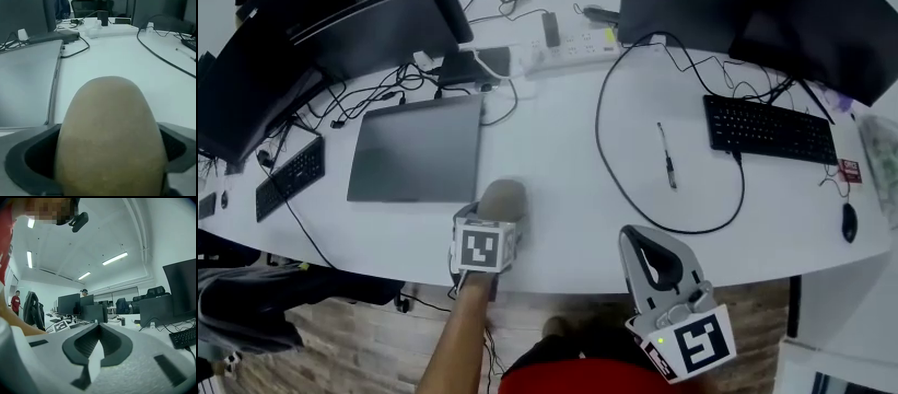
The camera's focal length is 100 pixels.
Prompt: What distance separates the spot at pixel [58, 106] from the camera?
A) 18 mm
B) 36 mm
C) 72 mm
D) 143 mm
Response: D

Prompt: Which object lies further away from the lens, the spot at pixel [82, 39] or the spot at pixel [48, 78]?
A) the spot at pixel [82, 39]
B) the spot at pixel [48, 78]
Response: A

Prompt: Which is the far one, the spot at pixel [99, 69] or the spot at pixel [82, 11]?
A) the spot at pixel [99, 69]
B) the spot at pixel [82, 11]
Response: B

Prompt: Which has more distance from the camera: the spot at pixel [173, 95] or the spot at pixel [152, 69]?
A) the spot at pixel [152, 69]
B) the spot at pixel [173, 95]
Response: A

